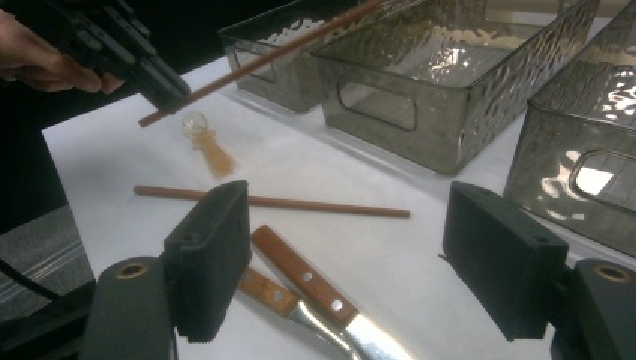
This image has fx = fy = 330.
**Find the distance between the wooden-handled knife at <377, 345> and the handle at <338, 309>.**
Approximately 2.6 cm

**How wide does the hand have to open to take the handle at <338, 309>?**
Approximately 1.4 cm

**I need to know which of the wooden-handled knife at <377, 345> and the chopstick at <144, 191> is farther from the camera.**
The chopstick

